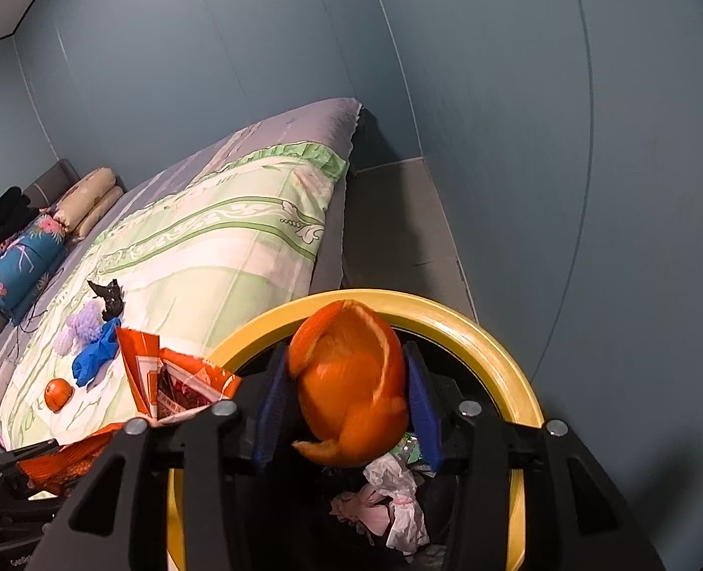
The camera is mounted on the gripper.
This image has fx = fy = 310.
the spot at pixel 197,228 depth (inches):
19.5
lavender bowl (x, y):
Not in frame
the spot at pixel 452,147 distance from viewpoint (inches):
26.9
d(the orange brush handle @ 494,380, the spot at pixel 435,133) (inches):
No orange brush handle in view
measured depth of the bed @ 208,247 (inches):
16.7
